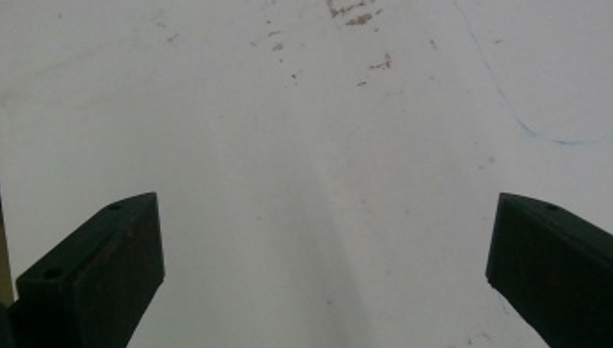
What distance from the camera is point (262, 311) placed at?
0.200m

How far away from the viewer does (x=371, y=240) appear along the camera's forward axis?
21.0cm

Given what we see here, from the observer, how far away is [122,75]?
9.38 inches

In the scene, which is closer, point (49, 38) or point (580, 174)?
point (580, 174)

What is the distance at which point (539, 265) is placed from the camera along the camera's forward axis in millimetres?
82

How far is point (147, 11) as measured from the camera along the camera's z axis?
9.88 inches

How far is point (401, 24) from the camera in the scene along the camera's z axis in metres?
0.247

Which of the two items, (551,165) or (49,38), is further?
(49,38)

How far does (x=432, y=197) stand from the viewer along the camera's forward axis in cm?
21.7

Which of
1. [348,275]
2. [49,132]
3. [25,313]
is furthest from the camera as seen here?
[49,132]

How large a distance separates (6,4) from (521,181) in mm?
343

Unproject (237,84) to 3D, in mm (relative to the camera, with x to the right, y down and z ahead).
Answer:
(-42, -54, 236)

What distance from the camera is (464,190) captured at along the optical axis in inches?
8.57

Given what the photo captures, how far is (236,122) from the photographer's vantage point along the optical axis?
229 mm

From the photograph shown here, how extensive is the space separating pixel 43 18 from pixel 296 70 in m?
0.173

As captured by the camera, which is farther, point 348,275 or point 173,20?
point 173,20

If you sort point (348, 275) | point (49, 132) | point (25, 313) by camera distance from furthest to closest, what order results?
1. point (49, 132)
2. point (348, 275)
3. point (25, 313)

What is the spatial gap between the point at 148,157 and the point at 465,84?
0.630 ft

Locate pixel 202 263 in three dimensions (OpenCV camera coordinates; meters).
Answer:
(-0.057, 0.049, 0.207)

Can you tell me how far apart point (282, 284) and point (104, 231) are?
14.0 centimetres

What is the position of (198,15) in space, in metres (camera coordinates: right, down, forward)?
(-0.070, -0.102, 0.250)

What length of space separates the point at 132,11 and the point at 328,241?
0.195m

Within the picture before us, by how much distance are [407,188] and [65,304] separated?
0.186 metres
